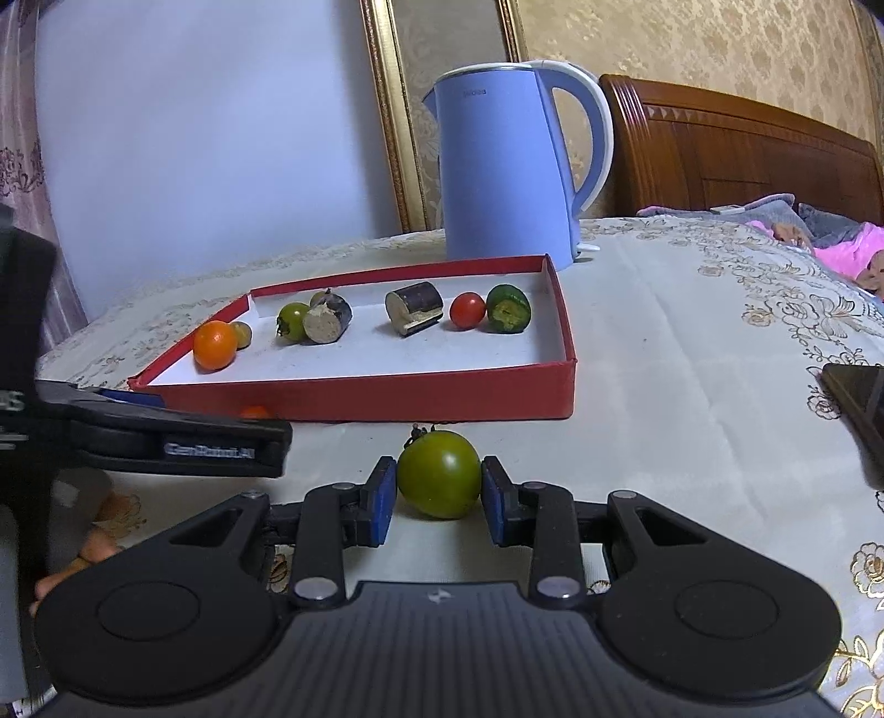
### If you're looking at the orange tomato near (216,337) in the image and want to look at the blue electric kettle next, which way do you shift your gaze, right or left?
right

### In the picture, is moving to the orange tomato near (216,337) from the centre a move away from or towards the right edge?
away from

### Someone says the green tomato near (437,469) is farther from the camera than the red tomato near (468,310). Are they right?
no

